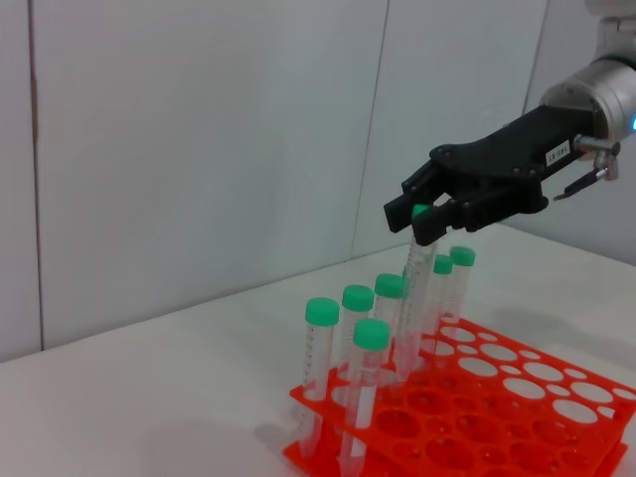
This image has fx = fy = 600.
Input: How far away does the point at (592, 310) sit from the point where this was shot? (Unit: inches)
Output: 28.2
Input: Of the point at (461, 215) and the point at (114, 377), which lies nearer to the camera?
Output: point at (461, 215)
Input: Which of the point at (344, 257) and the point at (138, 321) is at the greater distance from the camera?
Output: point at (344, 257)
Input: How far is the point at (171, 83) from me, looking through this camera? (Unit: inches)
Output: 20.4
